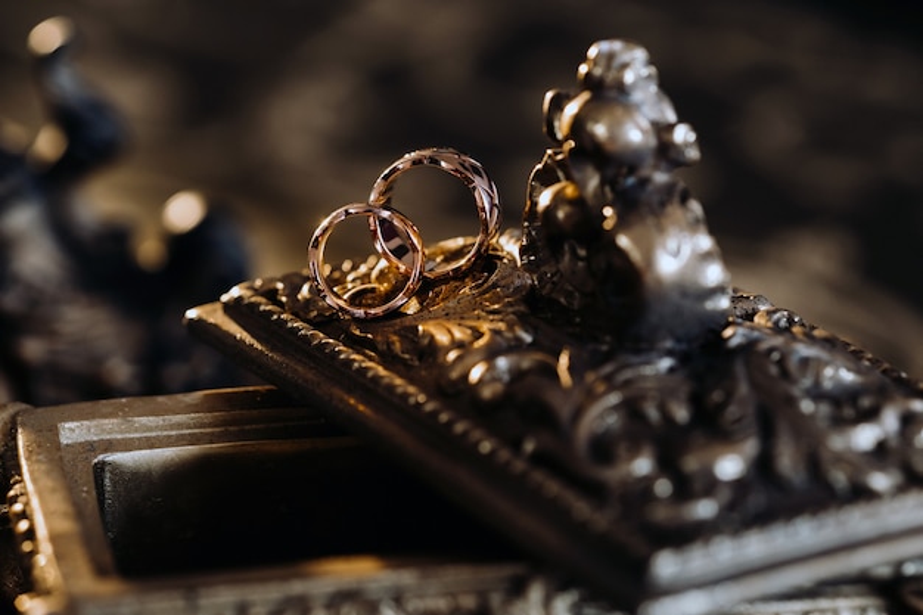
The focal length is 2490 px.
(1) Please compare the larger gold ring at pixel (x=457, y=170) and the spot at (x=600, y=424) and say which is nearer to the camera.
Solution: spot at (x=600, y=424)
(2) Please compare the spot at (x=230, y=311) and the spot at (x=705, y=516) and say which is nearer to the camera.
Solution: spot at (x=705, y=516)
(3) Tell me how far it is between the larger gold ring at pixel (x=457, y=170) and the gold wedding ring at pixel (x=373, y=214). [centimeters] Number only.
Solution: 1.8
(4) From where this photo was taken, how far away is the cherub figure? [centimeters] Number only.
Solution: 38.4
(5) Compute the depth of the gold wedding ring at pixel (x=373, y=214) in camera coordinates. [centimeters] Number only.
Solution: 41.9
